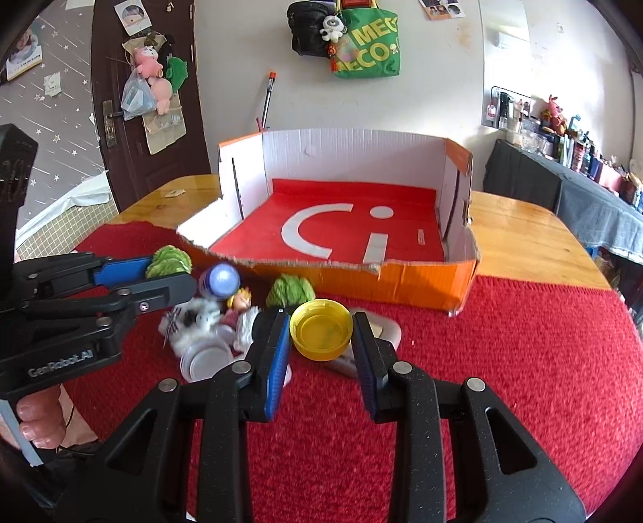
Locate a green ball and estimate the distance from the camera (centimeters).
column 168, row 254, 12.8 centimetres
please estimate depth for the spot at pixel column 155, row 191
54.1 centimetres.
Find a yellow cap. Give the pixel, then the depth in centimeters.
column 322, row 332, 11.5 centimetres
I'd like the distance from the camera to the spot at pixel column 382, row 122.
113.6 centimetres.
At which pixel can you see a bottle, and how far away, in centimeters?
column 220, row 280, 17.2 centimetres
